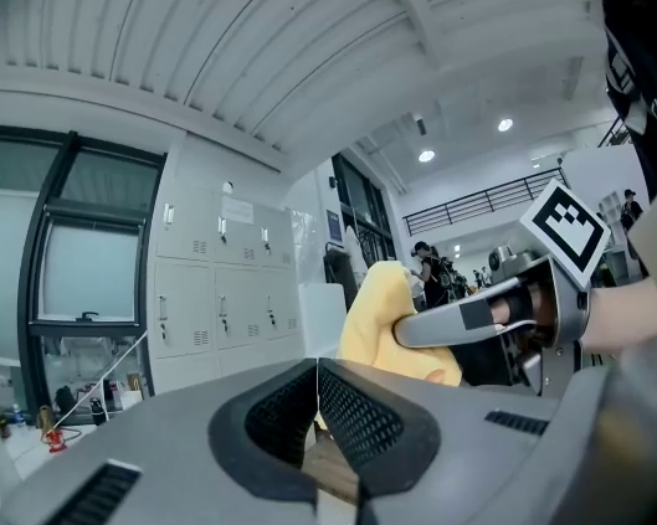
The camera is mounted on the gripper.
Input: Need the farther of the lockers near (x=220, y=314) and the cloth near (x=379, y=319) from the camera.
Output: My answer is the lockers.
Input: How far is it from the surface at (x=314, y=165) over to the lockers near (x=220, y=314)? (Unit: metres)
Output: Close to 1.89 meters.
Input: depth from camera for the surface at (x=297, y=158)
(Unit: metres)
Output: Looks like 2.02 meters.
Input: Say which is nearer to the lens: the surface at (x=167, y=190) or the surface at (x=314, y=165).
Output: The surface at (x=167, y=190) is in front.
Input: What distance separates the surface at (x=281, y=240) from the camera? (Unit: metres)
Output: I'd estimate 1.31 meters.
Input: Is the surface at (x=349, y=221) farther from the camera than the surface at (x=252, y=124)? Yes or no?
Output: yes
Input: Where along the depth axis is the surface at (x=229, y=148), counting from the camera? (Unit: metres)
Output: Roughly 1.62 meters from the viewpoint.
